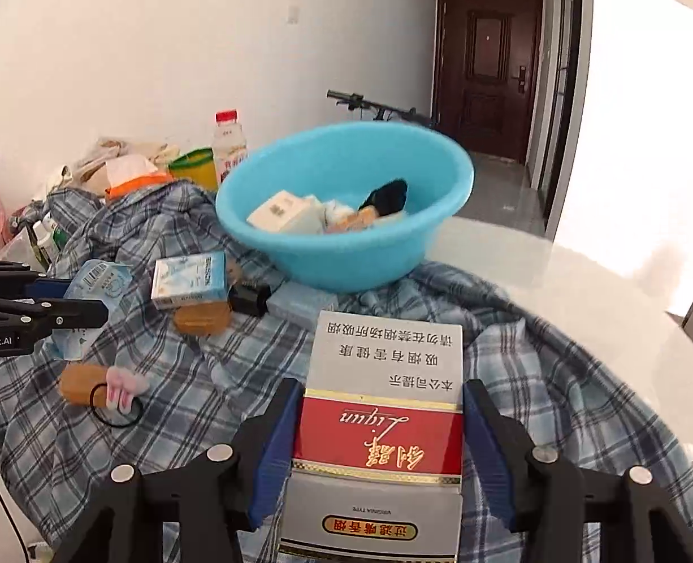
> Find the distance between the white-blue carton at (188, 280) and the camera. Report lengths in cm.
36 cm
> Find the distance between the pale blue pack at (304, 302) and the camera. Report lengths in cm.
37 cm
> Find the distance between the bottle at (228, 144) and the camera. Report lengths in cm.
56 cm
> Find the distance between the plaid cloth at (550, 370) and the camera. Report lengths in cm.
28 cm
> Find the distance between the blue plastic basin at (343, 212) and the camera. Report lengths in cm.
45 cm
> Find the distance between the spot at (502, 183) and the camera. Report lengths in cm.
304 cm
